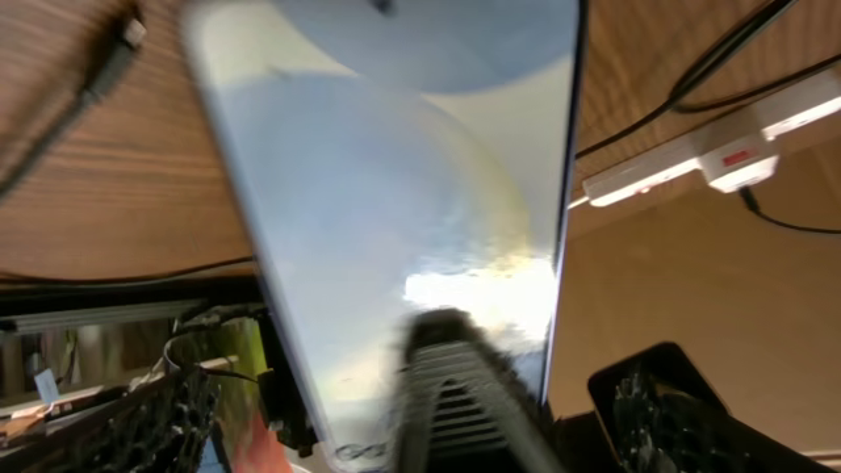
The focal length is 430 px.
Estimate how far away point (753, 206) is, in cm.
38.2
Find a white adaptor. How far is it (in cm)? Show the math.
Location: (728, 149)
Endpoints: (698, 129), (727, 191)
Span in pixels = √((727 - 698)² + (191 - 129)²) = 68 px
Actual span ≈ 6.0 cm
Distance from the camera = focal length × actual span / span in pixels = 430 × 6.0 / 68 = 37.9 cm
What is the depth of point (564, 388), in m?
0.85
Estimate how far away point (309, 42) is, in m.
0.08
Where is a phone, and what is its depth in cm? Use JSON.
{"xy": [392, 104], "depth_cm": 8.2}
